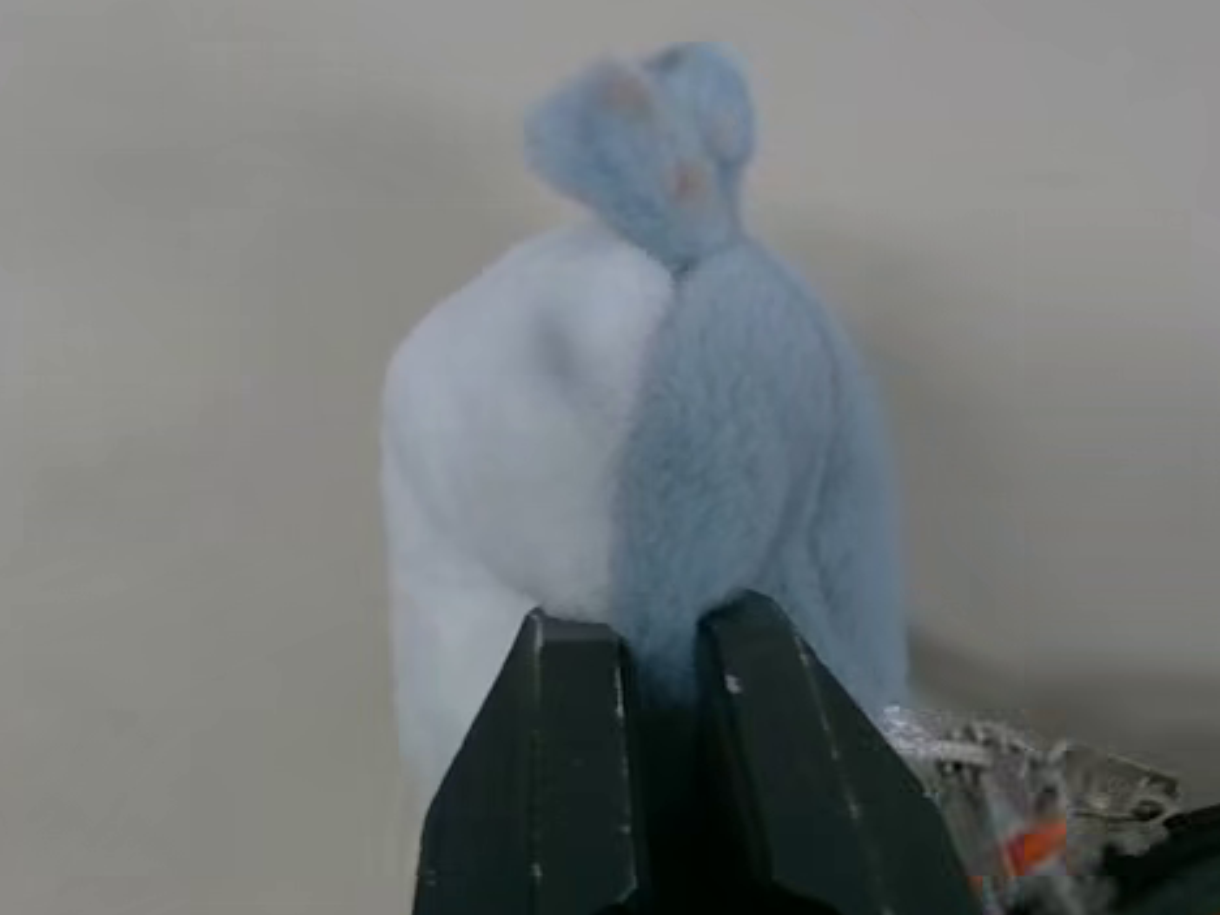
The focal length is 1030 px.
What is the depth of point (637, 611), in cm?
8.4
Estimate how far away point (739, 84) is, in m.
0.098
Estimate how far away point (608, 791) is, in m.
0.066
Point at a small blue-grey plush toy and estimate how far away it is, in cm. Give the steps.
Pixel: (637, 423)
Edges: (564, 85), (662, 700)
Size in the image = √((662 − 564)² + (700 − 85)²) = 623 px
True size ≈ 5.4 cm
Depth = focal length × true size ÷ size in the image = 1030 × 5.4 ÷ 623 = 8.9 cm
